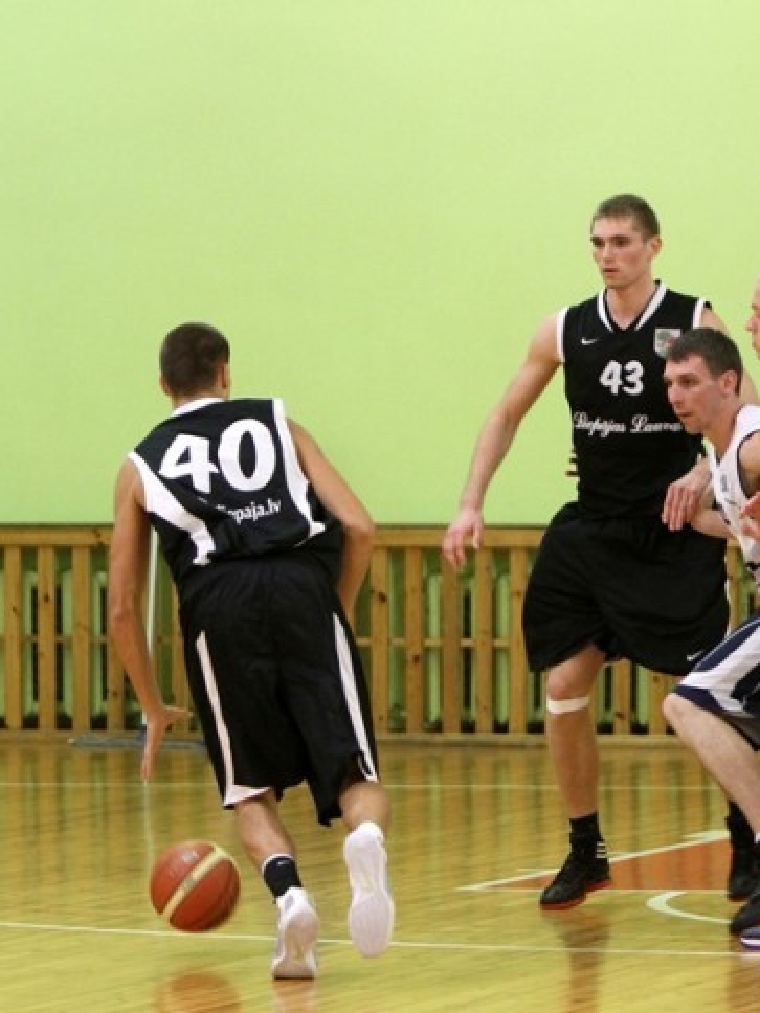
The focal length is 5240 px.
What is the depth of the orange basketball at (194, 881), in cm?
1331.2
